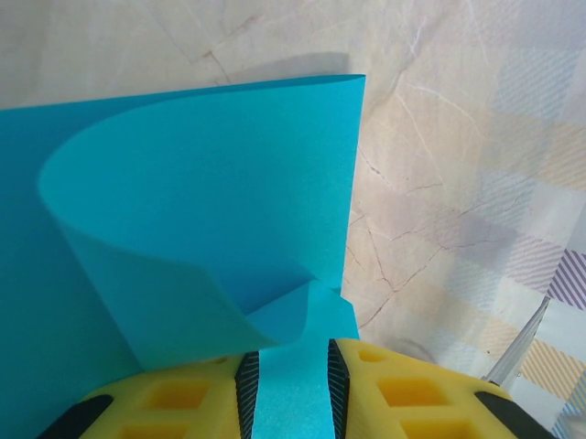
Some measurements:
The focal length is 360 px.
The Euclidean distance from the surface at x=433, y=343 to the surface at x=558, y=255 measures 346 mm.
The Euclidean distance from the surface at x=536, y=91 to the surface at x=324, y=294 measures 154 mm.
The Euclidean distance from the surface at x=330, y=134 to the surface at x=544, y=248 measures 369 mm.
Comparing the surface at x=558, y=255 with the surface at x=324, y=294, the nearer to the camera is the surface at x=324, y=294.
